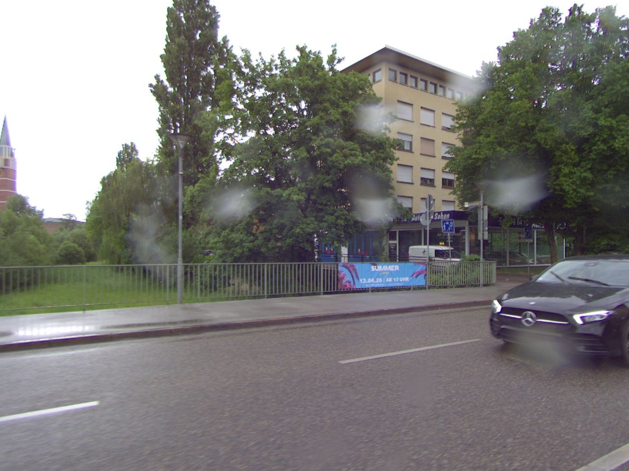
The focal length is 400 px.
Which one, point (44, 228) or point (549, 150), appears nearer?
point (549, 150)

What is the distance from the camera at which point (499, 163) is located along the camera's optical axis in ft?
77.9

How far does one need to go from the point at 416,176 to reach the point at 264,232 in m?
22.4

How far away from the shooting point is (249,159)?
67.7 ft

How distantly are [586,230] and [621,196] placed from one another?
3.99 meters

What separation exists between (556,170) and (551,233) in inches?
211

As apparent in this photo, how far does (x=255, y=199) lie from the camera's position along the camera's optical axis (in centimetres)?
1921

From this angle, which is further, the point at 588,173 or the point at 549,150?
the point at 549,150

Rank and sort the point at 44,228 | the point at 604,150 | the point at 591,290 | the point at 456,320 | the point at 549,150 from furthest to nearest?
the point at 44,228
the point at 549,150
the point at 604,150
the point at 456,320
the point at 591,290

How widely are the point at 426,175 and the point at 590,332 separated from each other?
34.9 metres

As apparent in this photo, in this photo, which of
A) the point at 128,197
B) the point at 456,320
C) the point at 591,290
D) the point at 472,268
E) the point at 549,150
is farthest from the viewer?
the point at 128,197

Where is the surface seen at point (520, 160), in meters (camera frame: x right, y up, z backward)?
(11.88, 4.13, -23.36)

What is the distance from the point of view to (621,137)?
63.2 feet

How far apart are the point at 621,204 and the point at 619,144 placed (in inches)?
224

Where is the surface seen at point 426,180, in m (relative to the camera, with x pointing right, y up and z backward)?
(10.67, 5.02, -38.37)

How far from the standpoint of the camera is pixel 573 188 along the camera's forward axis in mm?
20771

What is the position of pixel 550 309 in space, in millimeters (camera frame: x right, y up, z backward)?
(3447, -1044, -5905)

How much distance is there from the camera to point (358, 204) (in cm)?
2306

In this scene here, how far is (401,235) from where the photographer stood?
140 feet

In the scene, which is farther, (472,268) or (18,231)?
(18,231)

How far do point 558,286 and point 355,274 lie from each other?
791 centimetres

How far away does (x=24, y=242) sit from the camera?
48.0m

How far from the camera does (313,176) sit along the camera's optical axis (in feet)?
67.8
